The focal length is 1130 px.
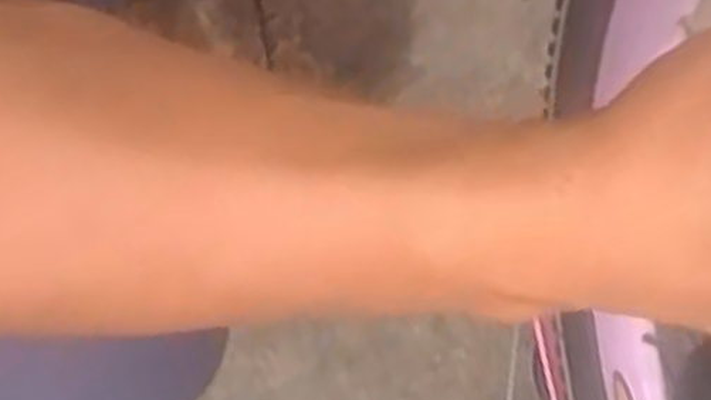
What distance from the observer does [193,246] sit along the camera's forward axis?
249 mm

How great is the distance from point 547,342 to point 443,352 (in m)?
0.086

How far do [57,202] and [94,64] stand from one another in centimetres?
4.0

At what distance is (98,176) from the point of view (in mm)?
243

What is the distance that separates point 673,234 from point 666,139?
20mm

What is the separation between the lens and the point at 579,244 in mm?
252

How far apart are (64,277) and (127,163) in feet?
0.094

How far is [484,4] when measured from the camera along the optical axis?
692 millimetres

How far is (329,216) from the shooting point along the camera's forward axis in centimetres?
25.4

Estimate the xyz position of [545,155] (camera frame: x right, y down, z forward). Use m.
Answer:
(0.041, -0.010, 0.253)

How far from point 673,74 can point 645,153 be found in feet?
0.060

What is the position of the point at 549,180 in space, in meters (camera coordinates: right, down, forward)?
(0.042, -0.004, 0.252)

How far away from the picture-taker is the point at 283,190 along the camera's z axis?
0.826ft

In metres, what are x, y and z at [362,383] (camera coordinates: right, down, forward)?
(0.004, 0.102, 0.625)

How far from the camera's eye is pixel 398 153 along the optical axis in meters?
0.258

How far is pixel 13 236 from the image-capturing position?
240 mm

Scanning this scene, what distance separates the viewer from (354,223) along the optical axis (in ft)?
0.833
